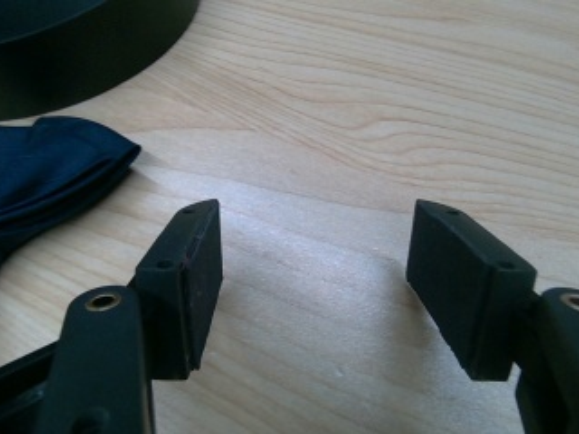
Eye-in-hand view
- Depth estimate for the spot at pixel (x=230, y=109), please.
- 0.15 meters.
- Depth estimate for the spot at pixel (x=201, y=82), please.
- 0.15 meters.
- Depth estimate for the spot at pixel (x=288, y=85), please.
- 0.15 meters.
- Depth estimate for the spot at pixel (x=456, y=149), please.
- 0.14 meters.
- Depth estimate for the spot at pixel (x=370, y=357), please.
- 0.10 meters.
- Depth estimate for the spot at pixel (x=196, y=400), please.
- 0.10 meters.
